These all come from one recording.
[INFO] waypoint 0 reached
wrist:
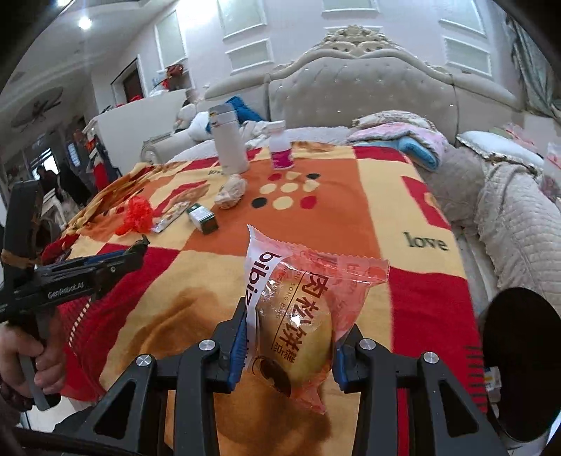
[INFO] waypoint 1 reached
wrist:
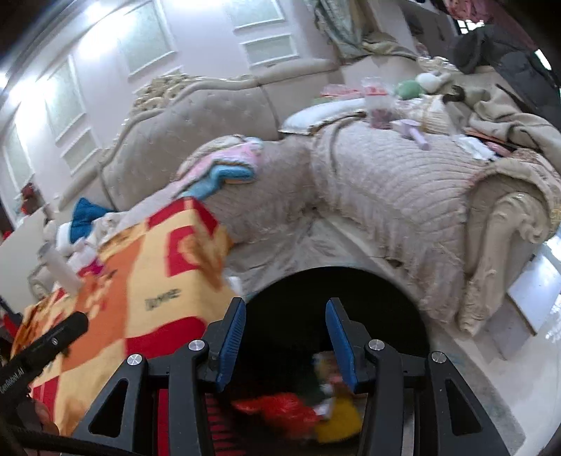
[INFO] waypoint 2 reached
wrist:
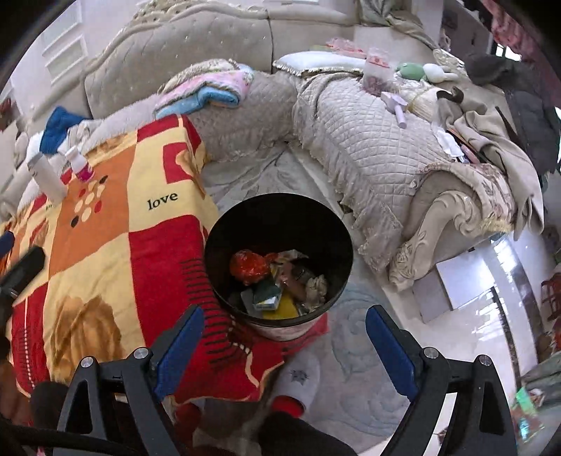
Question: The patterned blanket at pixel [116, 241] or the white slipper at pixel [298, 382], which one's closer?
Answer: The patterned blanket is nearer the lens.

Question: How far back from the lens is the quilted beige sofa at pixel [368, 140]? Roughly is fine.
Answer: It's 25 in away.

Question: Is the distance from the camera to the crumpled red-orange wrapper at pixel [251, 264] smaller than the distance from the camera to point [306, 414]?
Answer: yes

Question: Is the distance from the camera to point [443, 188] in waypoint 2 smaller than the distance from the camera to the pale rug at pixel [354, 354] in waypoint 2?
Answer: yes

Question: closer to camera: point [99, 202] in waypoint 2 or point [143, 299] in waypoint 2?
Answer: Point [143, 299] in waypoint 2.

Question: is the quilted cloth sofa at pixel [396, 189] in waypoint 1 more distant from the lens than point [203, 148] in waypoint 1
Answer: no

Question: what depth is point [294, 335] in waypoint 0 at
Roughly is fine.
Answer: I'd estimate 3 in.

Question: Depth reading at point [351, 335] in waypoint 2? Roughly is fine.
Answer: Estimated at 26 in.

